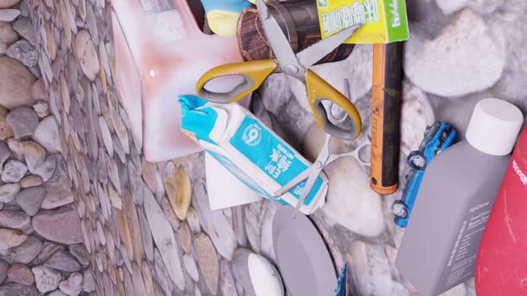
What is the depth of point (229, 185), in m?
0.868
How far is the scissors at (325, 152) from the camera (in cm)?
66.9
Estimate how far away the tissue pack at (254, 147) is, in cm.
73.0
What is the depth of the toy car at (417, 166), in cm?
54.5
